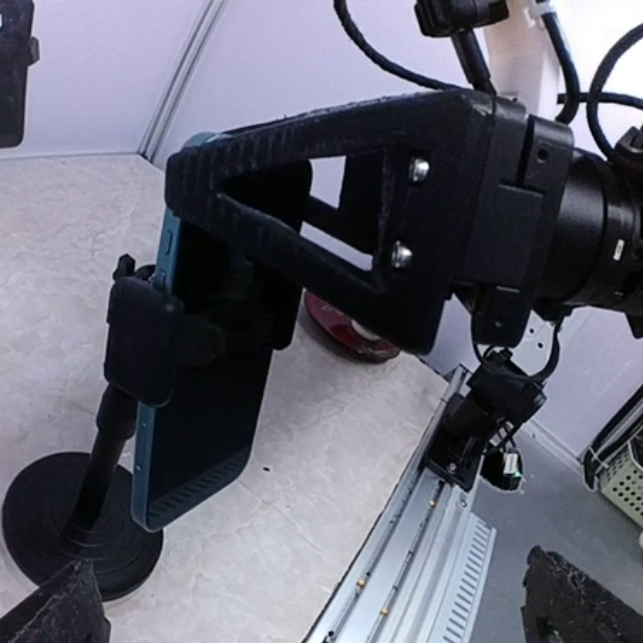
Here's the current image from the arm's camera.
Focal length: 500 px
**Question:** Give the along-axis distance from the fingertip plane to the phone stand @ (x=64, y=519). (Unit: centimeters) Number only.
**Answer:** 14.6

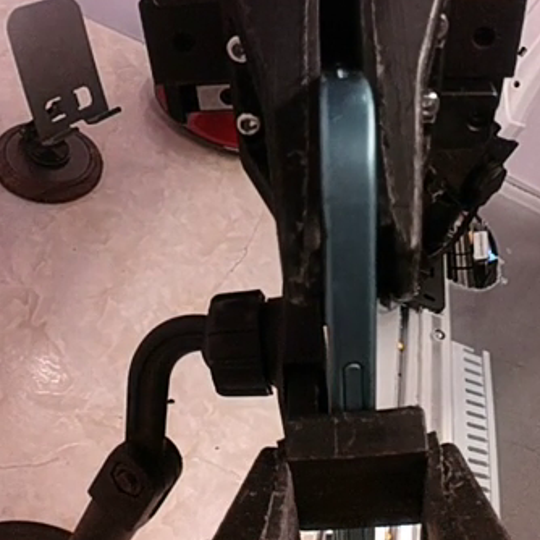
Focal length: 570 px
**Question:** Give the along-axis distance from the fingertip plane to the small desk stand @ (x=52, y=73). (Unit: centimeters) Number only.
**Answer:** 29.7

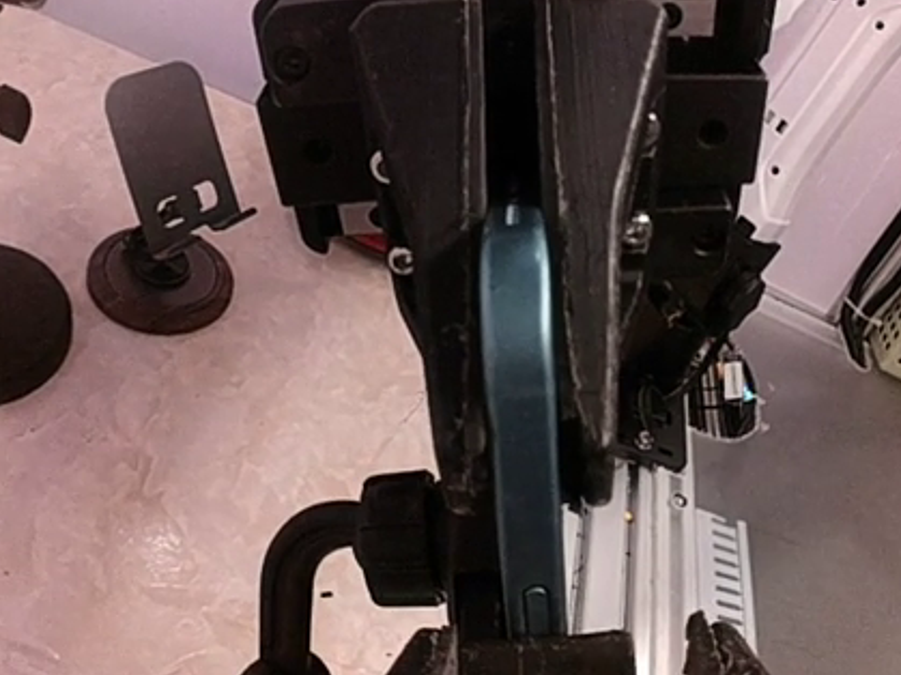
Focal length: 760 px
**Question:** Give the along-axis distance from the fingertip plane to the small plate stand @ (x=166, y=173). (Unit: centimeters) Number only.
**Answer:** 29.5

